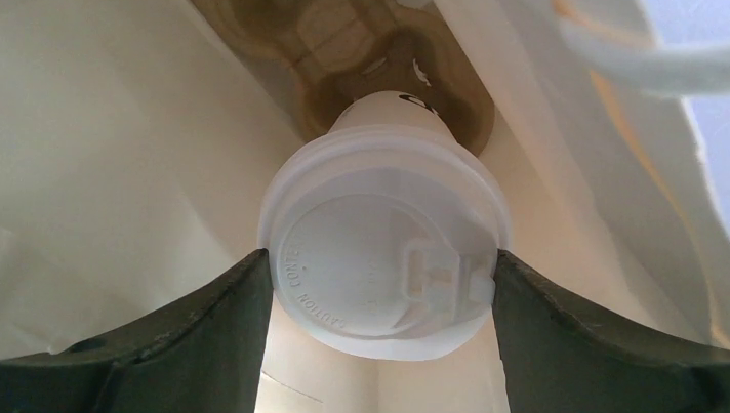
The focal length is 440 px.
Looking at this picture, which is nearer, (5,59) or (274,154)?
(5,59)

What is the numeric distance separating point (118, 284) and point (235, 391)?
0.14 m

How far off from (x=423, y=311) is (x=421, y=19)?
5.78 inches

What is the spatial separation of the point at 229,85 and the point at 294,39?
0.05 m

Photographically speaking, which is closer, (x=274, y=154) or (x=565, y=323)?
(x=565, y=323)

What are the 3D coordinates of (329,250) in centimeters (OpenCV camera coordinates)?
(-1.1, 1.4, 14.5)

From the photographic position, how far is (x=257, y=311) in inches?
5.05

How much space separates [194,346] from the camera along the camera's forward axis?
0.09 metres

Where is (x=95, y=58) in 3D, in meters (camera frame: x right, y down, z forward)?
(-0.130, -0.071, 0.219)

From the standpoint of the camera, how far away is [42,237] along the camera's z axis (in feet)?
0.65

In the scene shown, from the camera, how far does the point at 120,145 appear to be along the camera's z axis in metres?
0.22

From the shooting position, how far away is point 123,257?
0.22 metres

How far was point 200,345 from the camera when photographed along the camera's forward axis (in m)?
0.09

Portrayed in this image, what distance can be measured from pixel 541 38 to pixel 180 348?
216 millimetres

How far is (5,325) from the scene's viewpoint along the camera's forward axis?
0.616ft

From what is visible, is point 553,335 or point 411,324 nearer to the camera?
point 553,335

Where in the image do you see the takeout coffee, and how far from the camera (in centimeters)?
[381, 248], 14.3 centimeters

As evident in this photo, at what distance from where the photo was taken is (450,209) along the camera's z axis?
0.437ft

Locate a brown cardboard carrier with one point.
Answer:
(331, 32)
